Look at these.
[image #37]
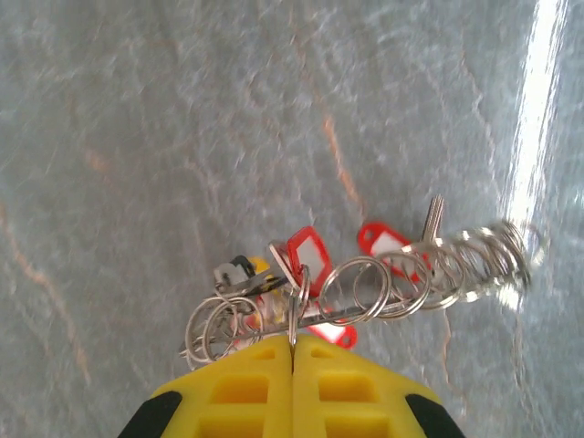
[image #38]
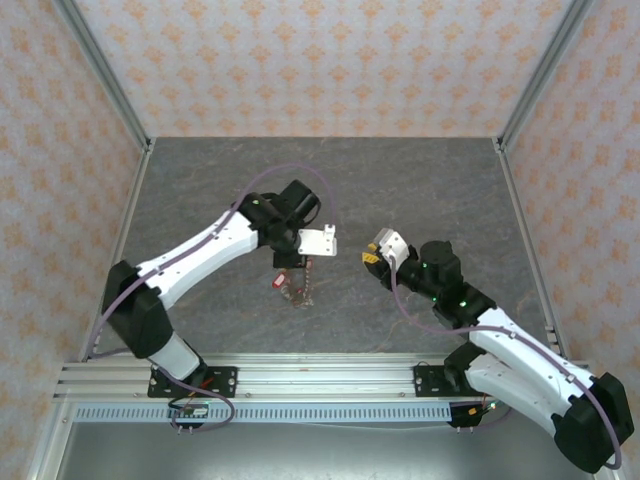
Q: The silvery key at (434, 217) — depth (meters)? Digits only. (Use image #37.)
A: 0.216
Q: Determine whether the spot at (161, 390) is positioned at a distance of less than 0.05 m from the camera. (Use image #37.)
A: no
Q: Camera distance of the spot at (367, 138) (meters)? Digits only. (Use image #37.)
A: 0.217
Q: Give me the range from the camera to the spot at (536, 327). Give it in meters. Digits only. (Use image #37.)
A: 0.219
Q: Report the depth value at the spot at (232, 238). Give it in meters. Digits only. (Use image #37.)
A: 0.248
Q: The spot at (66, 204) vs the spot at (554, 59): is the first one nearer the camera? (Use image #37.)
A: no
